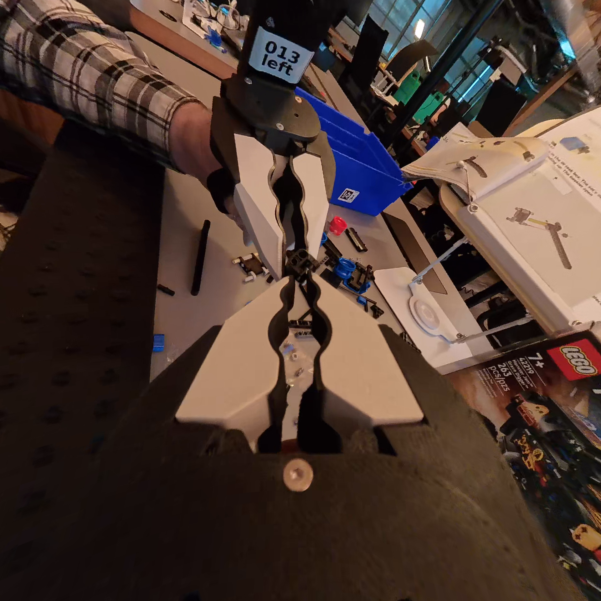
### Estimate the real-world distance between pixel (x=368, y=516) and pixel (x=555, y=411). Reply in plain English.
Roughly 30 centimetres.

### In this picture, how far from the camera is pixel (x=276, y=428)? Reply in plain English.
Somewhere near 23 centimetres.

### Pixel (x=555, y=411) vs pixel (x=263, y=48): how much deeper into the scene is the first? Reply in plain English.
Roughly 7 centimetres farther from the camera.

